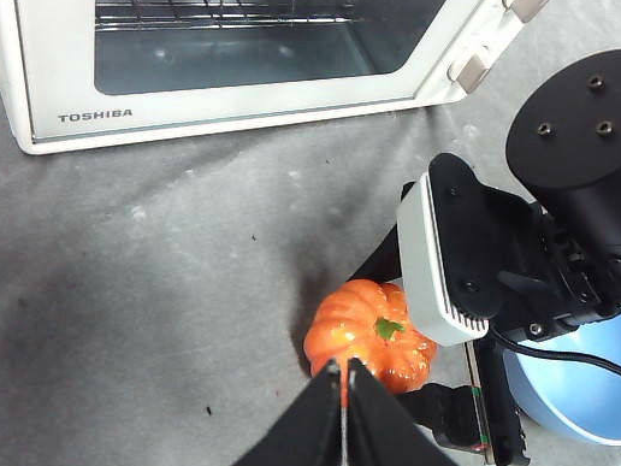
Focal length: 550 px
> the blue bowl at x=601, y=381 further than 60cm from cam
No
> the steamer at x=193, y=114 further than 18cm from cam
Yes
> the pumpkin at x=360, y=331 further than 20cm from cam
Yes
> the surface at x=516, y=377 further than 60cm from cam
No
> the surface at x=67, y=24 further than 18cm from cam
Yes
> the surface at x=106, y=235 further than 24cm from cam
Yes
